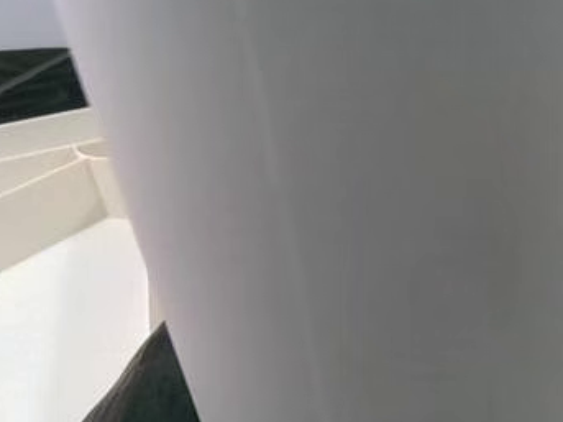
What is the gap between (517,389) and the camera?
5.1 centimetres

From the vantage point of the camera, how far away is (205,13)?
0.046 meters

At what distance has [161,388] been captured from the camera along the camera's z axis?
66mm

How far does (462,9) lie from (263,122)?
15 mm

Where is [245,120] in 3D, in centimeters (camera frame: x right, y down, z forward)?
(-0.3, -0.6, 4.8)

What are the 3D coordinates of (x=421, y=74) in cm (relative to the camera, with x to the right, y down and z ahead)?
(1.0, -0.9, 4.6)

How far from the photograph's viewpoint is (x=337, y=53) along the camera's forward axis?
0.045 meters

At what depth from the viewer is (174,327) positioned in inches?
2.28

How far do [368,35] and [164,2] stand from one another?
0.55 inches

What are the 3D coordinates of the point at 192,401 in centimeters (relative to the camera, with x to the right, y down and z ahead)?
(-0.8, 1.8, 6.4)

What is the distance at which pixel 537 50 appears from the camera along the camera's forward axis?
0.046m

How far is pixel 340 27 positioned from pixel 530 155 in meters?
0.017

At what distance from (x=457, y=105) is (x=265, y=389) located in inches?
1.03

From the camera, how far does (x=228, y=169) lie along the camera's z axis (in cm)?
5.0

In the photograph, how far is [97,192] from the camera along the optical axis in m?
0.345

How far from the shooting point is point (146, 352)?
72mm
